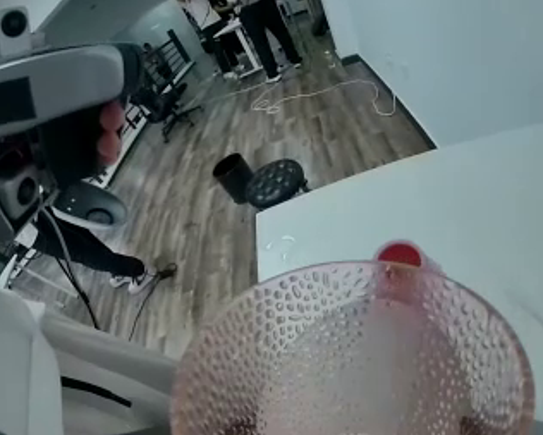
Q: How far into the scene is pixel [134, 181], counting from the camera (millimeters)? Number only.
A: 3480
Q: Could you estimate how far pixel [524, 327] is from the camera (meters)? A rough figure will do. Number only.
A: 0.15
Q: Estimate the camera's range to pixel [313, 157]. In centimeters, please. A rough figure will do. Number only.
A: 190
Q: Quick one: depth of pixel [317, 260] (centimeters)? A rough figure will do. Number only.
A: 32
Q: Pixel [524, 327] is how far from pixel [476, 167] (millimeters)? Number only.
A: 232
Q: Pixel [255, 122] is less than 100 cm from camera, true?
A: no
